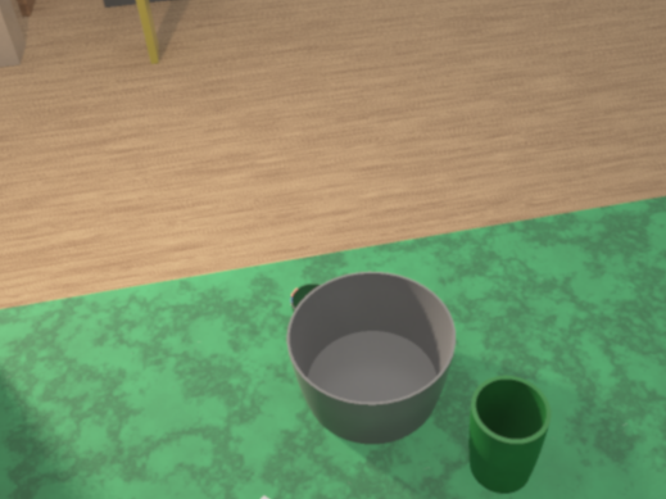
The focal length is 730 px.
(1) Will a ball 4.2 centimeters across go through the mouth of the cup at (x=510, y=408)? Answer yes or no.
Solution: yes
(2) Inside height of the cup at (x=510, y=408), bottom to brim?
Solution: 10.3 centimeters
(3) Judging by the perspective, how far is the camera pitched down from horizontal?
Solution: 44°
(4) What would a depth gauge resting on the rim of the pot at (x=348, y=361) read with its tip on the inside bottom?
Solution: 9.1 centimeters
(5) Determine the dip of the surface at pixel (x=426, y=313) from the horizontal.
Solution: 83°
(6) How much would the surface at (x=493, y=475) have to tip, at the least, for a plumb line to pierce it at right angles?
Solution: 86°
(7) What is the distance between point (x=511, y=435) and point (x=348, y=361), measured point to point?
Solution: 21.0 centimeters
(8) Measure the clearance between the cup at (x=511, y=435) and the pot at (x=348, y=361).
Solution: 4.1 centimeters
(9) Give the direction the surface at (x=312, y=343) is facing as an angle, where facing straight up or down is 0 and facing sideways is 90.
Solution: 80°
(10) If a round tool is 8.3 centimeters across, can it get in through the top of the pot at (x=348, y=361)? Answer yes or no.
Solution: yes
